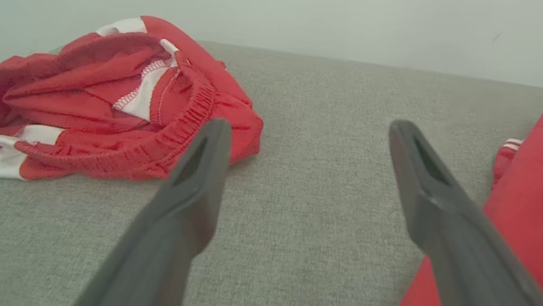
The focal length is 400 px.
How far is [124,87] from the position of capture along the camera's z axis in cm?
30.1

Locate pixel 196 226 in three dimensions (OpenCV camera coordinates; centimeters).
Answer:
(-1.5, 1.5, 8.7)

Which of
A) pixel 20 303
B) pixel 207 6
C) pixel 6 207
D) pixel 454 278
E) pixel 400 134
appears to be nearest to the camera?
pixel 454 278

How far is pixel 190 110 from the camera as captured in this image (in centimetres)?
24.8

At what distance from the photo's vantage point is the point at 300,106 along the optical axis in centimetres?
34.5

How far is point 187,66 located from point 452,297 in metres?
0.24

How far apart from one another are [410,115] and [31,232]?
0.29 metres

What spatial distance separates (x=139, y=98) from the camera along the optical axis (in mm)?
292

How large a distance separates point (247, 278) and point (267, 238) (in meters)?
0.03

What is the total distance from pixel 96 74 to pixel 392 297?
0.805 feet

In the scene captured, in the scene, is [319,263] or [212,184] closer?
[212,184]

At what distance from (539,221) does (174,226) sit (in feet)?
0.71

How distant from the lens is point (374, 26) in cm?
59.8

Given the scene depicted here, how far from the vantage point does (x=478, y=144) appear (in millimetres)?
311

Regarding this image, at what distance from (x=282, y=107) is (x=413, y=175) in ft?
0.85

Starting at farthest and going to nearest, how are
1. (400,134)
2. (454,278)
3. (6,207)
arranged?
(6,207), (400,134), (454,278)

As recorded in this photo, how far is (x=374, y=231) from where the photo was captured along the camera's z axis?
24.1 cm

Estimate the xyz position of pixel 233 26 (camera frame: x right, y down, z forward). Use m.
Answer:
(-0.062, -0.202, 0.628)

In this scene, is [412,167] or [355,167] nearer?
[412,167]

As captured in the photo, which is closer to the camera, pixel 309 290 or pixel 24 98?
pixel 309 290

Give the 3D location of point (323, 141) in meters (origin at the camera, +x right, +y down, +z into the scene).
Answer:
(0.040, -0.009, 0.304)

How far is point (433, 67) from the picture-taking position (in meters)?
0.63

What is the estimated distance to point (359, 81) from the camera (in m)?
0.39
